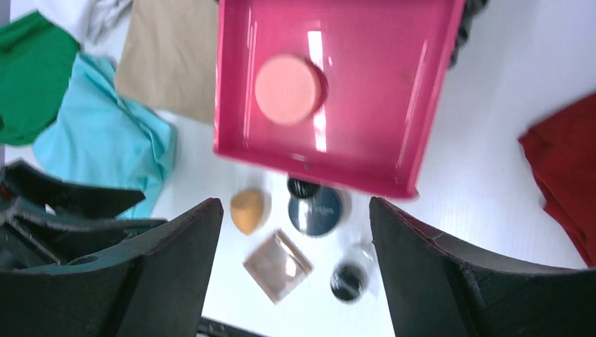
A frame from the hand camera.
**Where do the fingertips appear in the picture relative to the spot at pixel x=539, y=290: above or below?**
Above

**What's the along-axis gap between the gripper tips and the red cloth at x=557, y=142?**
11.3 cm

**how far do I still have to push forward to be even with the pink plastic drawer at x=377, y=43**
13.4 cm

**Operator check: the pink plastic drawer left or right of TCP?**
Right

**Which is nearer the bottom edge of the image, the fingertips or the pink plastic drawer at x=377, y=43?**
The fingertips

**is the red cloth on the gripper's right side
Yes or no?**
Yes

